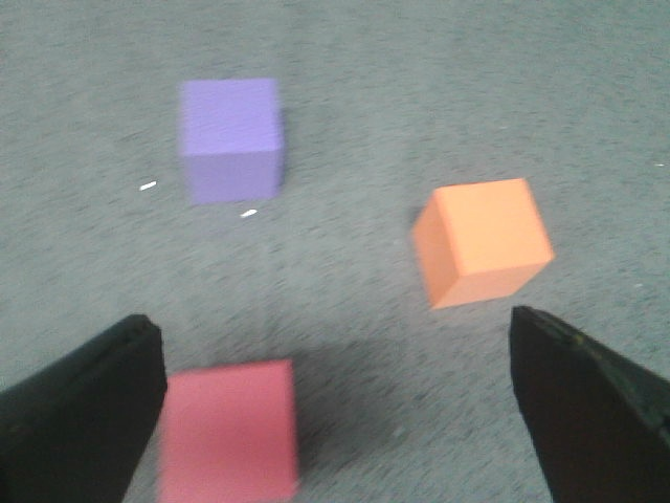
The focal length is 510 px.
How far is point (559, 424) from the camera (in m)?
0.089
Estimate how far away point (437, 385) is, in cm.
32.9
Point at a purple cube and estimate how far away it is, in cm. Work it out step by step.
Location: (231, 149)
Endpoints: (230, 79), (233, 201)
Apparent size = sqrt((233 - 230)^2 + (201 - 79)^2) = 122 px
Actual size ≈ 8.3 cm
Depth = focal length * actual size / apparent size = 510 * 8.3 / 122 = 34.7 cm
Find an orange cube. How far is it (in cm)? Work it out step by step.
Location: (483, 243)
Endpoints: (418, 254), (543, 225)
Apparent size = sqrt((543 - 418)^2 + (254 - 225)^2) = 128 px
Actual size ≈ 8.5 cm
Depth = focal length * actual size / apparent size = 510 * 8.5 / 128 = 33.9 cm
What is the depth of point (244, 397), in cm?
25.3
